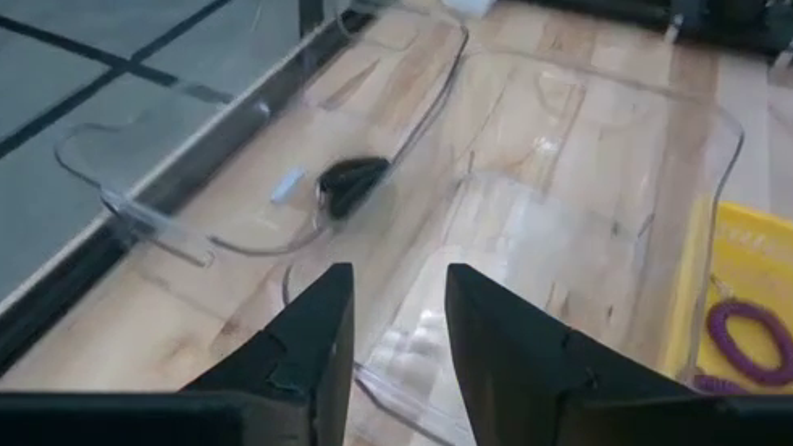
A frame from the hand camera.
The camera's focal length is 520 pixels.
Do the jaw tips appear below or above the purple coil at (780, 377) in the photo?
above

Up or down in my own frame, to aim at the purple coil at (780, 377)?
down

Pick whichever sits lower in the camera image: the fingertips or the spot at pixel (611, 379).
the spot at pixel (611, 379)

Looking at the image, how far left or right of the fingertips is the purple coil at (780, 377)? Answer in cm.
23.0 centimeters right

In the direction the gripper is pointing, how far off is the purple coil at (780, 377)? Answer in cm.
14.5 centimeters

